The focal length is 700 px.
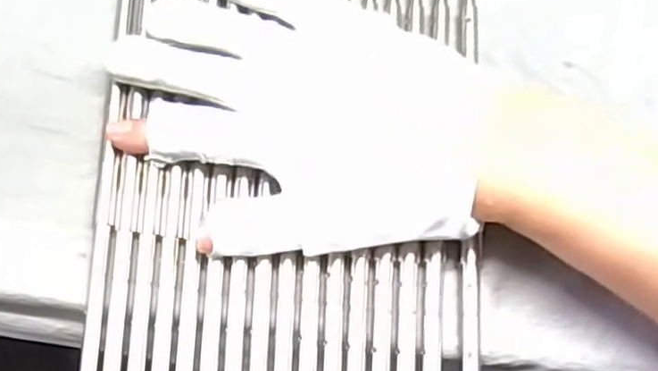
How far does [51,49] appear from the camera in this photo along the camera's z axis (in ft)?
1.051

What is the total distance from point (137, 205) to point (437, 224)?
0.124m

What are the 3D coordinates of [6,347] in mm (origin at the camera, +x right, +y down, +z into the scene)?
(-191, 95, 382)

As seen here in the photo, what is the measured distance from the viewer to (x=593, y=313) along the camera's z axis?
0.319 m

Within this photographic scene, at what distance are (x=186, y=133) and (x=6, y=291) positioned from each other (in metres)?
0.105

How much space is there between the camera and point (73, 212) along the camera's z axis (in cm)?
29.9

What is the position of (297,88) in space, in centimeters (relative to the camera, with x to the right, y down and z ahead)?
(-1.5, -4.0, 30.8)

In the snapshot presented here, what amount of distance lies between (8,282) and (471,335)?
0.199 m

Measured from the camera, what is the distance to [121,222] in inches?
11.59

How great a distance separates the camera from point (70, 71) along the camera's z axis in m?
0.317

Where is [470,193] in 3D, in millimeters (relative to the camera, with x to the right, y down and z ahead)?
(49, 4, 279)

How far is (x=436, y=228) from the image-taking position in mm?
286

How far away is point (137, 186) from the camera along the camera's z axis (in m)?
0.301

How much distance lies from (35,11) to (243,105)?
0.379 feet

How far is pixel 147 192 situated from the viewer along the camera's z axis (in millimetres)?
300

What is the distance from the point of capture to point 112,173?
30.1 centimetres
